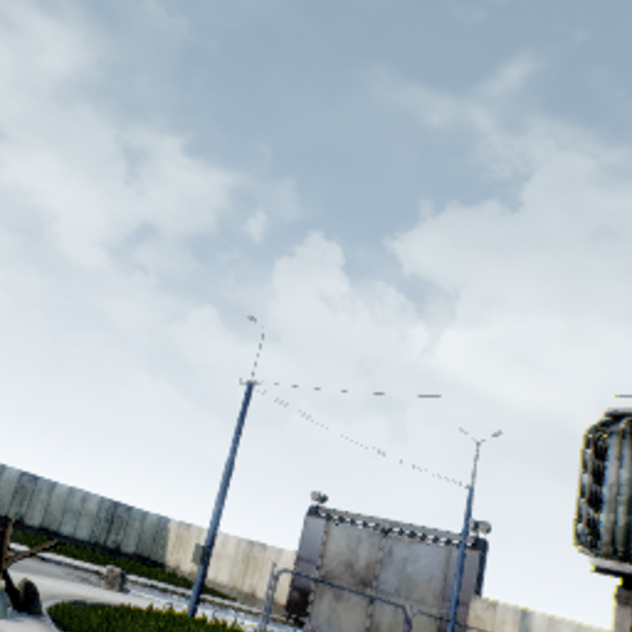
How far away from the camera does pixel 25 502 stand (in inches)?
1835

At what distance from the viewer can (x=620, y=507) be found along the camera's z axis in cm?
1566

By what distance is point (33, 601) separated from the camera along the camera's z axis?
616 inches

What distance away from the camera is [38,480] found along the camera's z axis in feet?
155

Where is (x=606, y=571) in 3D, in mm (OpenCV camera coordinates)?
(5013, 4561, 15895)

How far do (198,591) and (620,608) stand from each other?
1388cm

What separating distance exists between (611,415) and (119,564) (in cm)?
3441

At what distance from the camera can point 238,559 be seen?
48.8 m

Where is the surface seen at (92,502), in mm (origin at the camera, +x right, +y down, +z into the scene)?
(-14636, 11880, 49932)

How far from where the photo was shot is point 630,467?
1579 cm

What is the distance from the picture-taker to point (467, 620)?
126 ft

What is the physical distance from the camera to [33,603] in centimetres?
1564

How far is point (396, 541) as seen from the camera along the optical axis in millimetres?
42452

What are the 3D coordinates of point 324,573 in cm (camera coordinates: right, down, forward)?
(-8, 1377, 4459)
